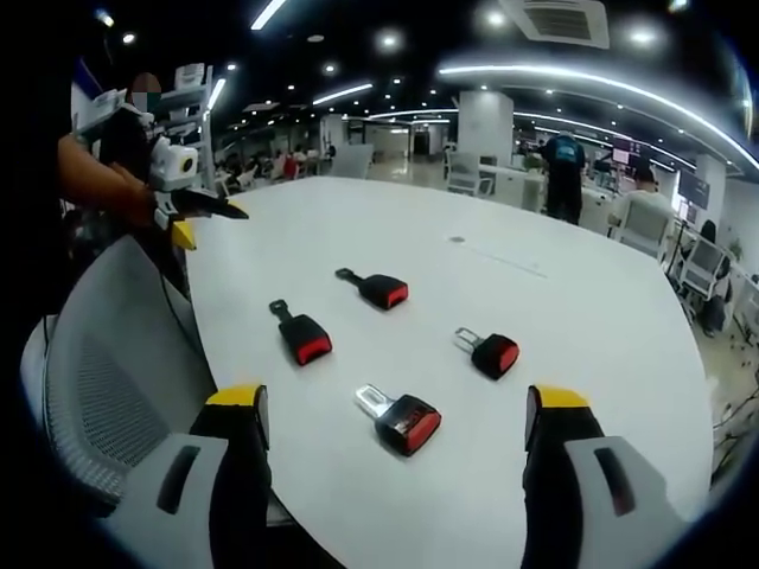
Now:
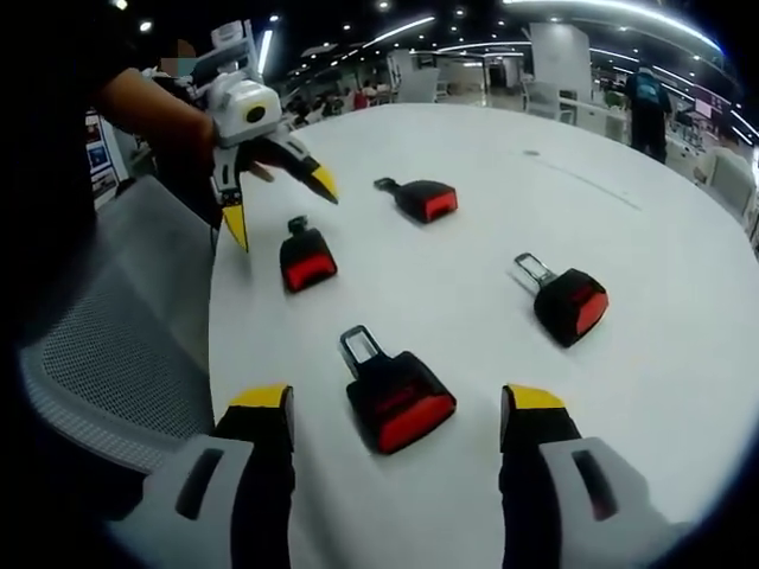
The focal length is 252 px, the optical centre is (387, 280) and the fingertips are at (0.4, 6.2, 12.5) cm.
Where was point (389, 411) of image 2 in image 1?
[406, 427]
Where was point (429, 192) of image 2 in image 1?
[388, 286]
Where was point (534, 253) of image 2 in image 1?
[467, 326]
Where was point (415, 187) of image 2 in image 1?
[375, 281]
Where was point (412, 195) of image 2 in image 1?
[374, 287]
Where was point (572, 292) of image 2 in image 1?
[495, 347]
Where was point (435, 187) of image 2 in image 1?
[391, 282]
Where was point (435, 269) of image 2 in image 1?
[401, 343]
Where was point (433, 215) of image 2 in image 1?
[392, 303]
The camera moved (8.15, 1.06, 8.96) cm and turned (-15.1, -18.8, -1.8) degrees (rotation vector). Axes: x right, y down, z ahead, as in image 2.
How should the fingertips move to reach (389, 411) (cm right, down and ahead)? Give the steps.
Match in image 1: (406, 427)
Lens distortion: large, but it mostly cancels out here
Without the rotation = (406, 427) rotated by (15.1, 18.8, 1.8) degrees = (484, 357)
Disparity in x = 484 - 389 = 95 px
Pixels from centre = 484 - 387 = 97 px
Depth = (focal length * move right - pixels from centre * move ahead) / disparity = (252 * 8.15 - 97 * 8.96) / 95 = (2053.8 - 869.12) / 95 = 1184.68 / 95 = 12.5 cm
Right of the camera ~ 0.1 cm
Down from the camera ~ 7.2 cm
Offset = (right, down, depth) - fingertips = (0.1, 7.2, 12.5) - (0.4, 6.2, 12.5) = (-0.3, 1.0, 0.0) cm
Would closing now pinch that exact spot? yes
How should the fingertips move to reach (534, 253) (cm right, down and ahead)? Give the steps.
Match in image 1: (467, 326)
Lens distortion: too large to triangulate
Estimated depth ~ 21.8 cm
Right of the camera ~ 14.5 cm
Down from the camera ~ -2.7 cm
Offset = (right, down, depth) - fingertips = (14.5, -2.7, 21.8) - (0.4, 6.2, 12.5) = (14.1, -8.9, 9.3) cm
Would closing now pinch that exact spot? no
